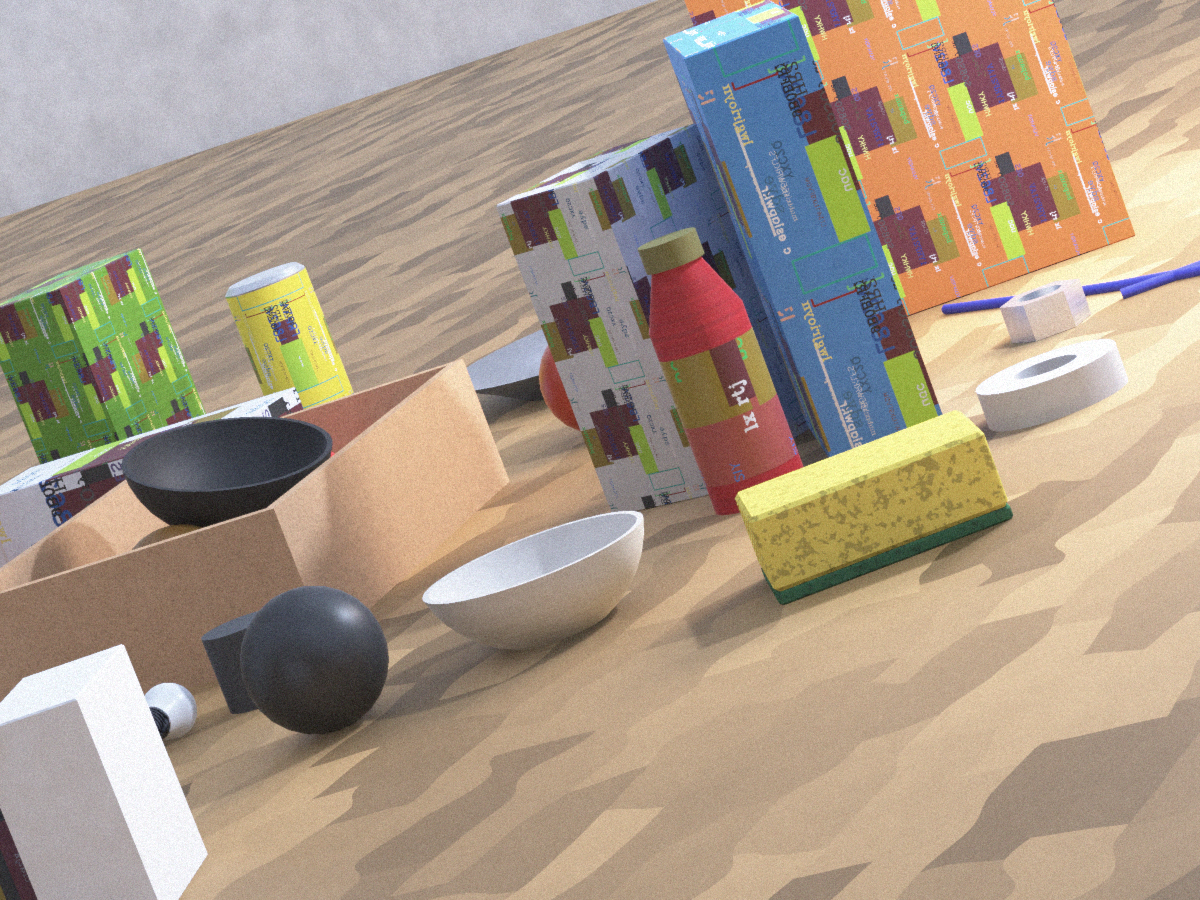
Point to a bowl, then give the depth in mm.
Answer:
[223,467], 2227 mm

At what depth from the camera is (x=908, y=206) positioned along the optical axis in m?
2.350

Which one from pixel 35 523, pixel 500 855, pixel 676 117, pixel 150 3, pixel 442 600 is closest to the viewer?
pixel 500 855

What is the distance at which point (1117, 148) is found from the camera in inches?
106.56

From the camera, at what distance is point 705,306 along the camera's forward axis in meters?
1.970

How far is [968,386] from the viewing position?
6.848 ft

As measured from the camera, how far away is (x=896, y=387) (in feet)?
6.598

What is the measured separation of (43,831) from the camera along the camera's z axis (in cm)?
161.3

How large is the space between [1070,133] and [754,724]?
838mm

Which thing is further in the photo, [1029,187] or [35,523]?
[35,523]

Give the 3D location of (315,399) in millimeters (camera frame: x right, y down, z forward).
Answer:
(-177, -31, 2540)

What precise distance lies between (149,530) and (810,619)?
2.295 ft

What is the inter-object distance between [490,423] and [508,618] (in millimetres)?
723

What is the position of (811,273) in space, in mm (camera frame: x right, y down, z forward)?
(103, -86, 2000)

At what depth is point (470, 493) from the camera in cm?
225.9

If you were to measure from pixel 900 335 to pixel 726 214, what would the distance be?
14.7 cm

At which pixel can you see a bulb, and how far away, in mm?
(172, 709), 1939 mm

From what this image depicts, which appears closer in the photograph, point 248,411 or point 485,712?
point 485,712

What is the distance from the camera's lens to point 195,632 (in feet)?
6.752
